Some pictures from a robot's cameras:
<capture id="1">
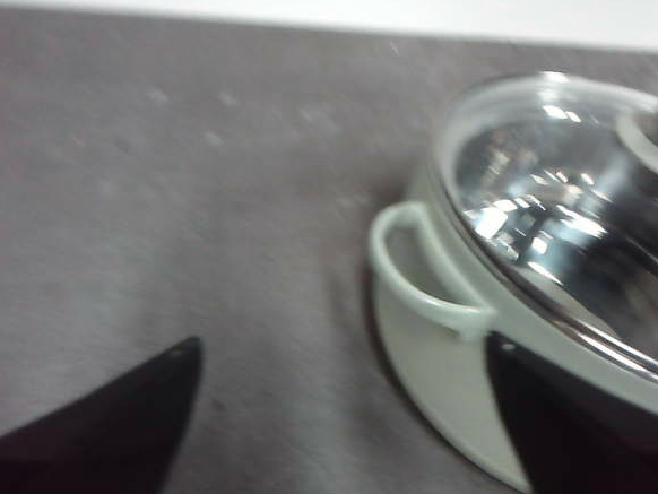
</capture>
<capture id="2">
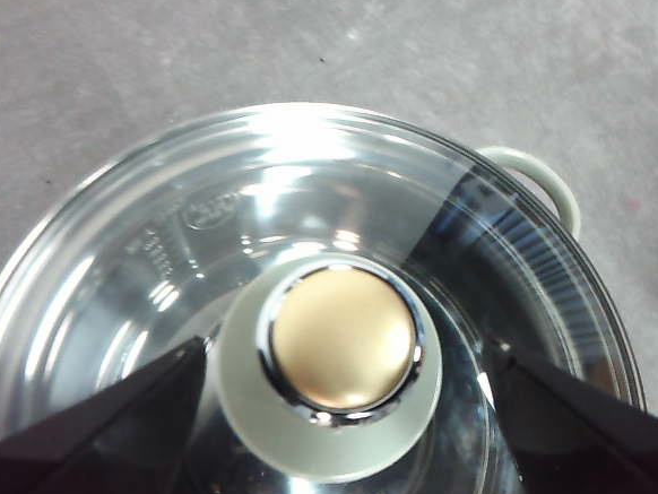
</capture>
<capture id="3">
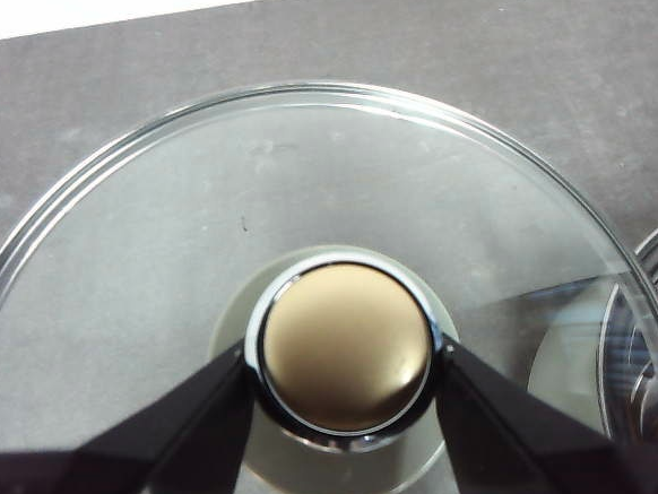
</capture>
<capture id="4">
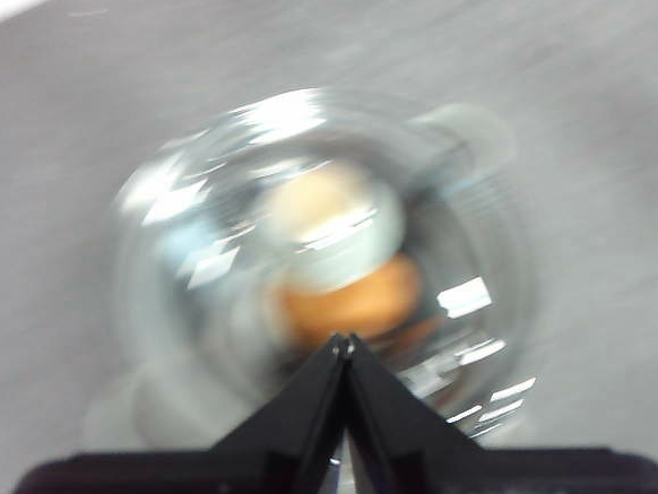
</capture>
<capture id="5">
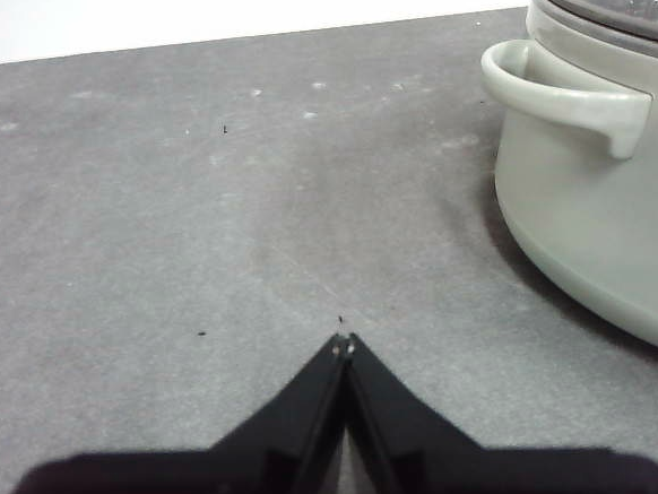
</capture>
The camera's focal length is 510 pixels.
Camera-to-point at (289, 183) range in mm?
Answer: Close to 381 mm.
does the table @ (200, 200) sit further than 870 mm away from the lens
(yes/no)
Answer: no
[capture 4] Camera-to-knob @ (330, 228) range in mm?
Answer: Roughly 241 mm from the viewpoint.
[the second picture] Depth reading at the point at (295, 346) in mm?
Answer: Somewhere near 137 mm.
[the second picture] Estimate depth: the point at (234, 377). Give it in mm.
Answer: The point at (234, 377) sits about 148 mm away.
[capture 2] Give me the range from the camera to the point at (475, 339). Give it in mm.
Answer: It's roughly 269 mm from the lens.
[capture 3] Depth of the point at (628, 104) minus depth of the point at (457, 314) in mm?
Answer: The point at (628, 104) sits 76 mm further back.
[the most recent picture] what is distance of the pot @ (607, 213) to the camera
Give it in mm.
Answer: About 202 mm.
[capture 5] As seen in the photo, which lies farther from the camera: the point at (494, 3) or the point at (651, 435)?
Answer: The point at (494, 3) is deeper.
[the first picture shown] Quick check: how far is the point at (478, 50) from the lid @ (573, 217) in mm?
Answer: I get 424 mm.
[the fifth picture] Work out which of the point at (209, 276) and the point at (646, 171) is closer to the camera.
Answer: The point at (646, 171) is the nearer one.
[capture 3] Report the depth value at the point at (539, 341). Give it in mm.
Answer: Maybe 381 mm.
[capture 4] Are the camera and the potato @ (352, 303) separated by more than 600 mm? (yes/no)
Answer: no
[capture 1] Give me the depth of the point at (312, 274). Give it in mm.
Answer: 378 mm from the camera.
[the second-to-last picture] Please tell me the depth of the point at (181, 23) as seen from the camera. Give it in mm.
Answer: 596 mm from the camera.
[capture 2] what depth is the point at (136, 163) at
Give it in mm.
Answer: I'd say 215 mm.
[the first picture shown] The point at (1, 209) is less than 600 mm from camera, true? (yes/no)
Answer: yes
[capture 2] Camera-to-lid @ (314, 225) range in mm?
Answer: About 268 mm.
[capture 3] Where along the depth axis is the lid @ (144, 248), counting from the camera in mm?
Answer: 449 mm from the camera.
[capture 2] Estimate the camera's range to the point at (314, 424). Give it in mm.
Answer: 136 mm from the camera.
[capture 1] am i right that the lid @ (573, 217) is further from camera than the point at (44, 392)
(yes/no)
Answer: yes
